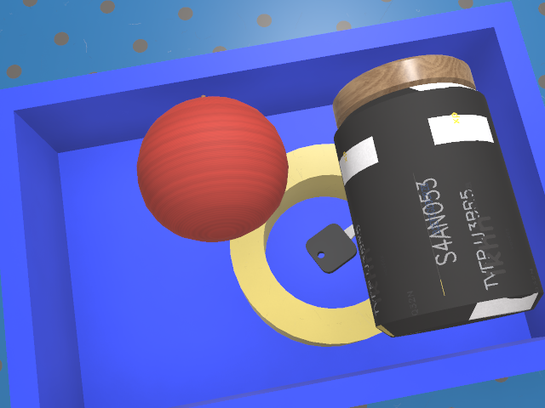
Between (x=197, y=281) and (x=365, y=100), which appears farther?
(x=197, y=281)

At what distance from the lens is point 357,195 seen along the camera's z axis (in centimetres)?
30.4

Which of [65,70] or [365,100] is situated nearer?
[365,100]

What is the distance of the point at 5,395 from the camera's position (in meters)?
0.385

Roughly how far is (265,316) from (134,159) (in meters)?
0.146

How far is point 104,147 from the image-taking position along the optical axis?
1.381 feet

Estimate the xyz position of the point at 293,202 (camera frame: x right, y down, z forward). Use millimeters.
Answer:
(13, -1, 402)

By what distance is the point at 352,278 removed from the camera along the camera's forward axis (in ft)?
1.304

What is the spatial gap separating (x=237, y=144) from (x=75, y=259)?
16.6 centimetres

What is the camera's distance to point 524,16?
1.459 feet

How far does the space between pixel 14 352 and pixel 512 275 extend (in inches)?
9.44

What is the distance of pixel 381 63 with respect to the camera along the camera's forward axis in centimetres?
37.9

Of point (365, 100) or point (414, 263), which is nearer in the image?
point (414, 263)

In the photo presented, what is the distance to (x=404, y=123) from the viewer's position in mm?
289

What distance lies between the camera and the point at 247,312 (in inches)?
15.47

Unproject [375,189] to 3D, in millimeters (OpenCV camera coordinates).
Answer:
(47, -6, 293)

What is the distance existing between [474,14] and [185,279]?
0.763ft

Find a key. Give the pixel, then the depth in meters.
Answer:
(332, 247), 0.353 meters
